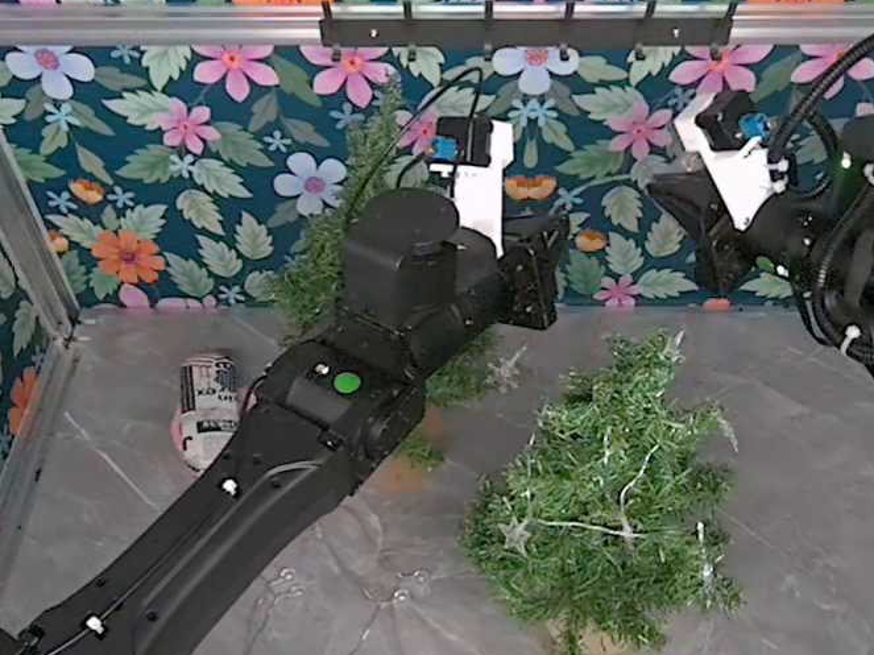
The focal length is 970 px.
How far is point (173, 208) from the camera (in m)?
1.143
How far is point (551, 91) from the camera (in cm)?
103.3
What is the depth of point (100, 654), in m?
0.452
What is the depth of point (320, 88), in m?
1.019
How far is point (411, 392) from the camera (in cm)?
57.4
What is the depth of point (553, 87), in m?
1.031
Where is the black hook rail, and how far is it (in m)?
(651, 30), 0.934 m
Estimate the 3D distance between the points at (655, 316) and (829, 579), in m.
0.402
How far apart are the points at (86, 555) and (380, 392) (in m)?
0.612
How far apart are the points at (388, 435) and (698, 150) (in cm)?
29.5
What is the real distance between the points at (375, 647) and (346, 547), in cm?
11.7
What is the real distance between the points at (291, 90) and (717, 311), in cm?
58.4
